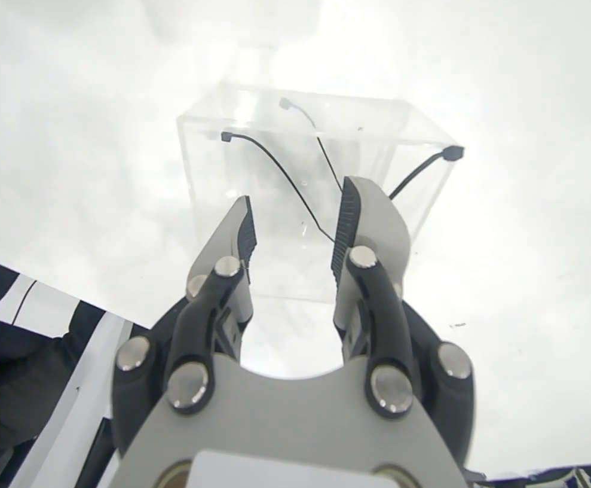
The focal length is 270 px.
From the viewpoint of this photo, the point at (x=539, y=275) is 189 mm away.
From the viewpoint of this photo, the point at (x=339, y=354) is 286 mm away.
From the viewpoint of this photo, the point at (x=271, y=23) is 92 mm away.
